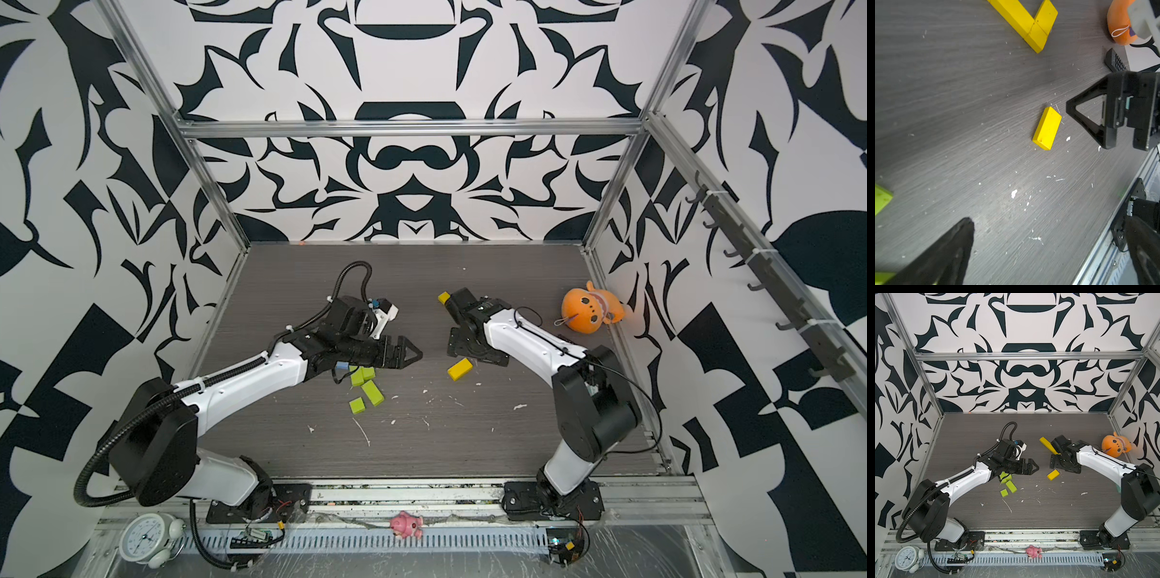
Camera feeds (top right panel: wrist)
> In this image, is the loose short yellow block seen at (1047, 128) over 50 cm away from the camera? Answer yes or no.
no
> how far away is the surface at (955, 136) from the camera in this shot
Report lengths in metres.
0.195 m
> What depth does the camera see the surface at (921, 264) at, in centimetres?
7.3 cm
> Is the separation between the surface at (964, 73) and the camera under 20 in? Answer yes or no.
yes
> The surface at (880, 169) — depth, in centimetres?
16.5 cm
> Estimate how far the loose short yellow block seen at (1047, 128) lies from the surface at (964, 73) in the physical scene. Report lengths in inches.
5.2 in
